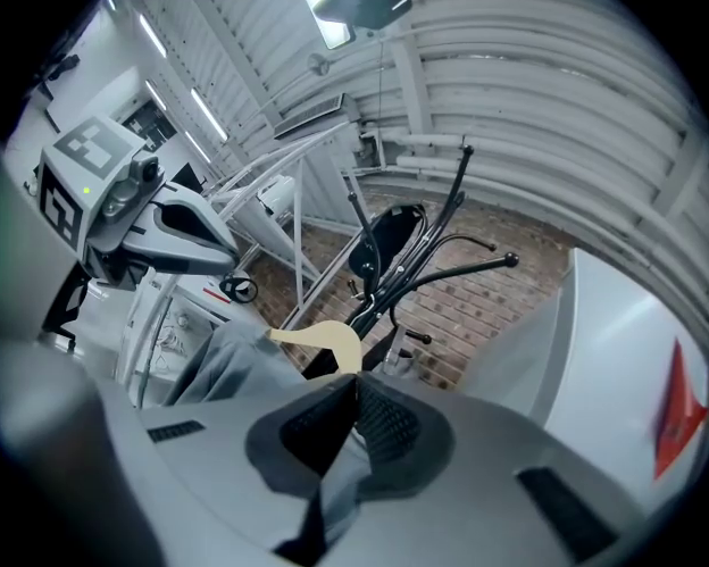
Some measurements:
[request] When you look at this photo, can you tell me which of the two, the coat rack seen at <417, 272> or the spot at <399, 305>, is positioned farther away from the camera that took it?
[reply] the spot at <399, 305>
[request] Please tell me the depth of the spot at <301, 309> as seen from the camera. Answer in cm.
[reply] about 86.9 centimeters
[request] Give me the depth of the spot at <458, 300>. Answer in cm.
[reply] about 74.5 centimeters
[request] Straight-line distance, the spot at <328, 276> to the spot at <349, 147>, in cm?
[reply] about 126.0 centimeters
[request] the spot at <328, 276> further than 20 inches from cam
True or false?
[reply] true
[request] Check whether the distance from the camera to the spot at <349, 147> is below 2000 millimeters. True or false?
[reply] true
